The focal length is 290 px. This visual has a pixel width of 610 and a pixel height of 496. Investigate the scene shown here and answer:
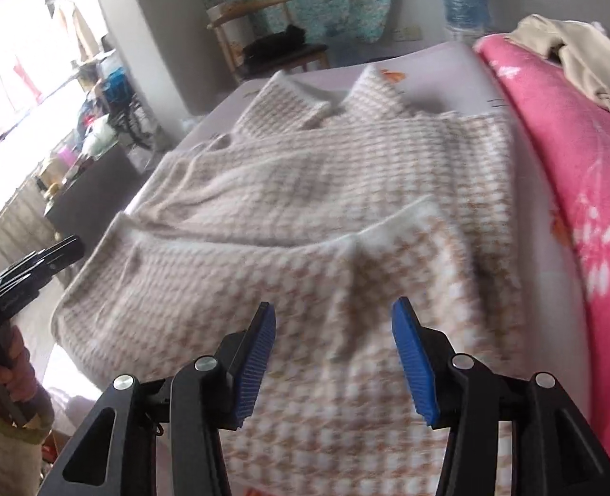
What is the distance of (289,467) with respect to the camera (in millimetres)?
133

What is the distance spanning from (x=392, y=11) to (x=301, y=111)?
151.5cm

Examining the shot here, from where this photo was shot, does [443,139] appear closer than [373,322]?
No

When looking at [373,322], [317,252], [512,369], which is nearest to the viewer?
[512,369]

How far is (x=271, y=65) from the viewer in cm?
104.5

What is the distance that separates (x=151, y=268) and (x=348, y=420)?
0.739 ft

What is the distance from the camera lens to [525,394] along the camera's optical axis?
0.058 m

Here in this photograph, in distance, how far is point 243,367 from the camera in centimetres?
8.0

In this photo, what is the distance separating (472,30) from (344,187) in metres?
1.509

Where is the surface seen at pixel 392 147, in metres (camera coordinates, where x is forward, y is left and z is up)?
(0.251, -0.080, 0.093)

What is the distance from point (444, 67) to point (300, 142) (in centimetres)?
31.5

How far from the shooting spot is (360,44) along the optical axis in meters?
1.425

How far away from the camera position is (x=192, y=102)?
4.769ft

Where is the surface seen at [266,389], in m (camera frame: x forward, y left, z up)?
(0.169, 0.025, -0.089)

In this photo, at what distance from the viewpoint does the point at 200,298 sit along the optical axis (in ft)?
0.697

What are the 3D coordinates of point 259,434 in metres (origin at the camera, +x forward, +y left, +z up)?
(0.150, 0.030, -0.112)

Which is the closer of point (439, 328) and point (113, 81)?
point (439, 328)

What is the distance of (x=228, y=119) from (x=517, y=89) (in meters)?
0.511

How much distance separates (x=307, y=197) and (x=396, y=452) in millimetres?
203

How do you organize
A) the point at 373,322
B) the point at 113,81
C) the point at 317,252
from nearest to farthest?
the point at 373,322, the point at 317,252, the point at 113,81

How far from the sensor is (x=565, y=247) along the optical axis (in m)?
0.157

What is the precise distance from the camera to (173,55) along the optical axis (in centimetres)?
125.3

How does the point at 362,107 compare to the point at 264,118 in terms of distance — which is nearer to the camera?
the point at 362,107
